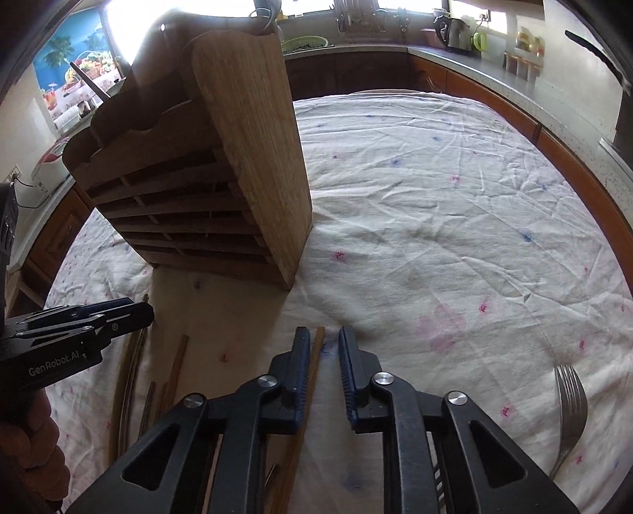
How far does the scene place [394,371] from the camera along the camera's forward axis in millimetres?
111

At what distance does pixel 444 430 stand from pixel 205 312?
0.147 m

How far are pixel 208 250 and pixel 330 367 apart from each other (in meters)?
0.099

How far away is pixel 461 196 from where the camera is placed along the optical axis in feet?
0.559

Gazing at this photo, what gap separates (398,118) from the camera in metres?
0.267

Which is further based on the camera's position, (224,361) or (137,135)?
(224,361)

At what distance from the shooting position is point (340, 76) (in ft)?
2.914

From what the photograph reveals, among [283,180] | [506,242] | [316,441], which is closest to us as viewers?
[316,441]

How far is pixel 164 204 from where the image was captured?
0.101 meters

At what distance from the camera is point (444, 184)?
0.181 metres

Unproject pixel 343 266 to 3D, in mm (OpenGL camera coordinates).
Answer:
(13, 3, -151)

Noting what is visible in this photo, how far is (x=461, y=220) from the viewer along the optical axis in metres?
0.157

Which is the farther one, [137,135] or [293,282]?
[293,282]

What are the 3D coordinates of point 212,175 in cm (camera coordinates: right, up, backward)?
(-4.2, 3.7, -8.1)

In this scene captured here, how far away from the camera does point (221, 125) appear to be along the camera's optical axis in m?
0.065

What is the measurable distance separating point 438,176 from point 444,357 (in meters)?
0.157

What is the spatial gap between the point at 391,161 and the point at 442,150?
2.64 inches
